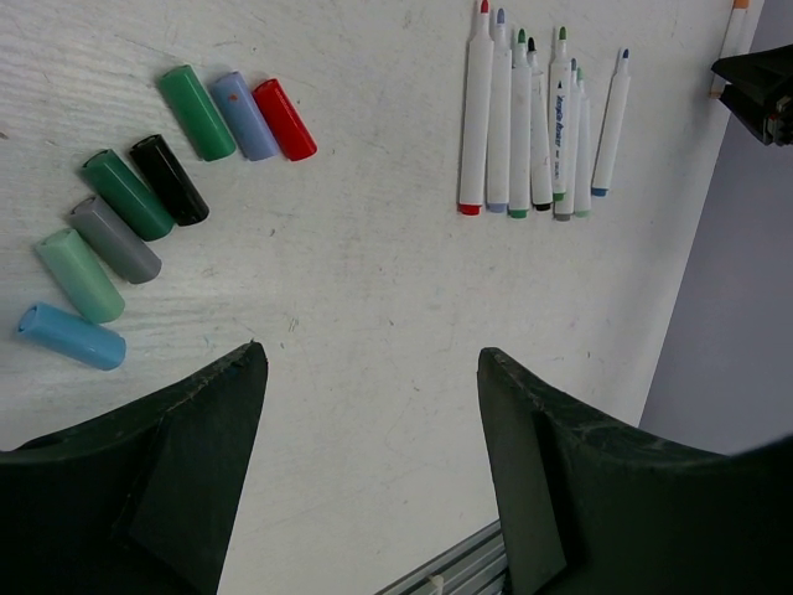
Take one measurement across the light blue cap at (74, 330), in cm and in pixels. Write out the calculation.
Real size ≈ 1.3 cm
Opposite edges: (66, 354), (80, 317)
Size in the image = √((80 − 66)² + (354 − 317)²) = 40 px
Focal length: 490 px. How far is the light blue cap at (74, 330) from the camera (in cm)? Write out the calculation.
Depth = focal length × real size ÷ size in the image = 490 × 1.3 ÷ 40 = 15.9 cm
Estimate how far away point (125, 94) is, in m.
0.155
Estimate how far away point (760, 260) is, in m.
0.659
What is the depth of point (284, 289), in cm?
21.8
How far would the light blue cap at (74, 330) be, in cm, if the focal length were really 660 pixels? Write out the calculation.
Depth = focal length × real size ÷ size in the image = 660 × 1.3 ÷ 40 = 21.4 cm
